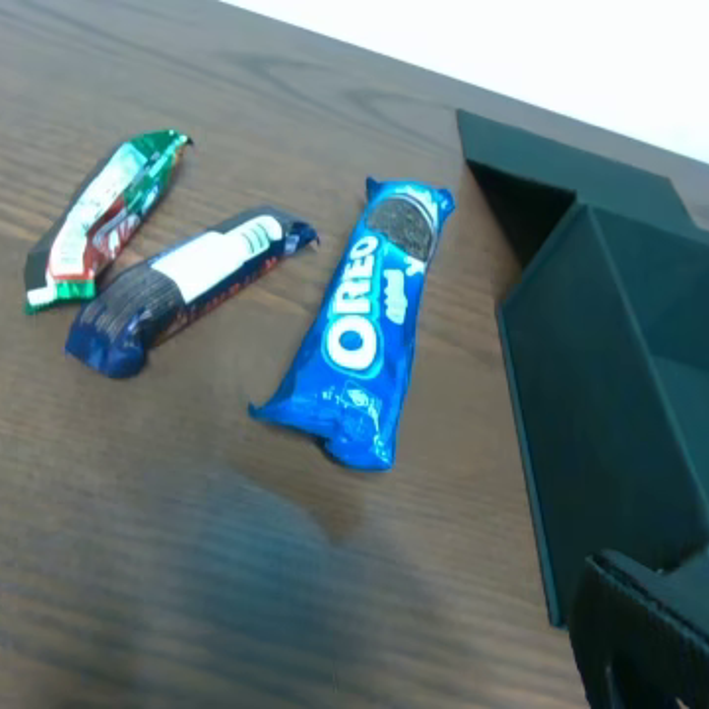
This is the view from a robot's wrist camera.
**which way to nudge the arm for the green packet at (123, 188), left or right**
Confirmed: left.

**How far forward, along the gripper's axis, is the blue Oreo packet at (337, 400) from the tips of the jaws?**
About 14.5 cm, forward only.

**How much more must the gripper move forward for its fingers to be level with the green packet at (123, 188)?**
23.4 cm from the fingertips.

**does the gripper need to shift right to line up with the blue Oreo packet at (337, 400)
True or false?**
true

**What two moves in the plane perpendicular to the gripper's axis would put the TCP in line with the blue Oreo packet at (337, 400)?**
It's 2.5 cm right and 5.3 cm down in the gripper's frame.

